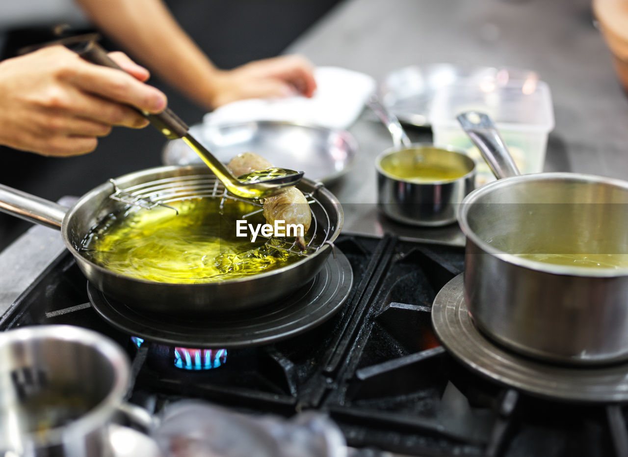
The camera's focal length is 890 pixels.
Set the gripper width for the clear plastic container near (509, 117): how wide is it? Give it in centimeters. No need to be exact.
16 cm
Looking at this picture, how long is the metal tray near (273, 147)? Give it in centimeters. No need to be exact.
24 cm
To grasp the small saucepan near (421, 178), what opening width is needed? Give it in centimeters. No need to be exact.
11 cm
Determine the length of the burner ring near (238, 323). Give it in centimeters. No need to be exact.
22 cm
